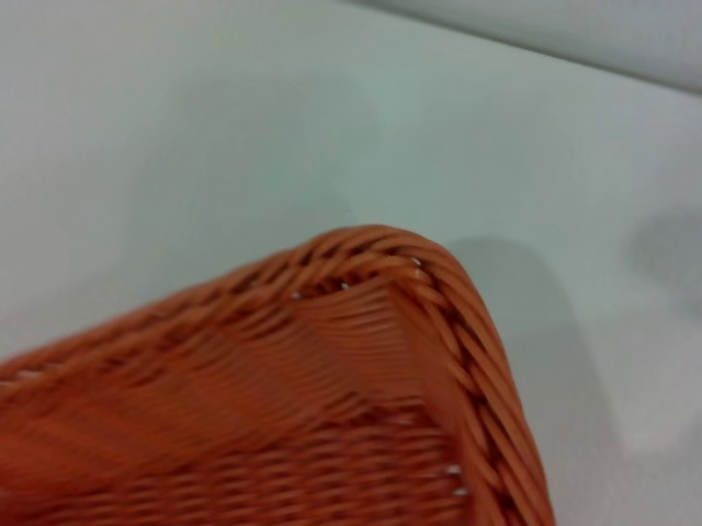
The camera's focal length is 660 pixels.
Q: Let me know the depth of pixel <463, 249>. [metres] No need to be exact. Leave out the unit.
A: 0.35
